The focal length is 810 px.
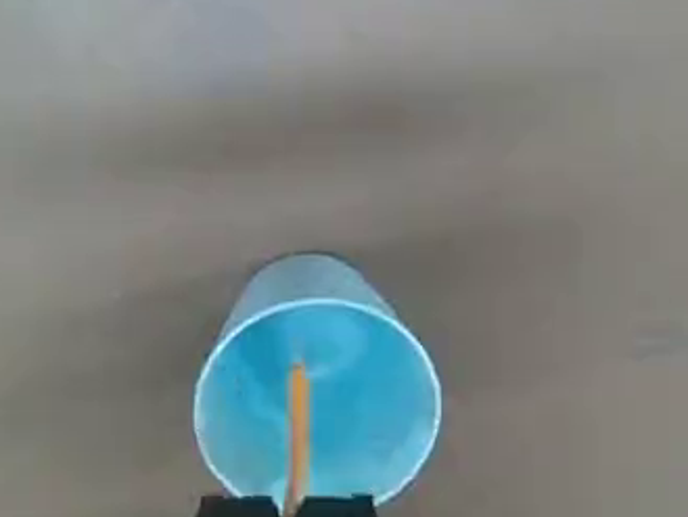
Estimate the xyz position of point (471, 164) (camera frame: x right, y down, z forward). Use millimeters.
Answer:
(49, -36, 312)

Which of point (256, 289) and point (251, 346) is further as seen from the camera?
point (251, 346)

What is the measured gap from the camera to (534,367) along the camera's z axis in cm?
33.9

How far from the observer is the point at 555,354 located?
0.338 metres

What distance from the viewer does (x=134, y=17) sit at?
0.937 ft

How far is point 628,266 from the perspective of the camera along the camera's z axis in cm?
33.0

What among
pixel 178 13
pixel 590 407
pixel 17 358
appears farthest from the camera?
pixel 590 407

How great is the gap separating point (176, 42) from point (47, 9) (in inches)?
1.79

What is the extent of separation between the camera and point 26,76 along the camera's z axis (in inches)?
11.33

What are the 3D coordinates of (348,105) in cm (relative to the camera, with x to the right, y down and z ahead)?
(0.2, -5.6, 30.1)

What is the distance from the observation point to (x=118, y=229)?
30.6 cm

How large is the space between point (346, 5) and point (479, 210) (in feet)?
0.303

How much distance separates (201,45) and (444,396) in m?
0.170

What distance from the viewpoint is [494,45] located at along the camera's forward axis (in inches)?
11.83

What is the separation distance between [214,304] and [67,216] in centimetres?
6.4

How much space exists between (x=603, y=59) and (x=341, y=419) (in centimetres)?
16.7

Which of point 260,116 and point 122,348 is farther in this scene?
point 122,348

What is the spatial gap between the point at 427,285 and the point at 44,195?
150 mm

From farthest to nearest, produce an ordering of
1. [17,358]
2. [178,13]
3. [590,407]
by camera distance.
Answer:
[590,407], [17,358], [178,13]

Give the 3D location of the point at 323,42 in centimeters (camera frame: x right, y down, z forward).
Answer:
(-0.8, -7.7, 29.4)

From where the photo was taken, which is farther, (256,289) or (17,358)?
(17,358)

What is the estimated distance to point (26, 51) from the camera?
285 mm

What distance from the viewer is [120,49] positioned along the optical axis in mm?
288
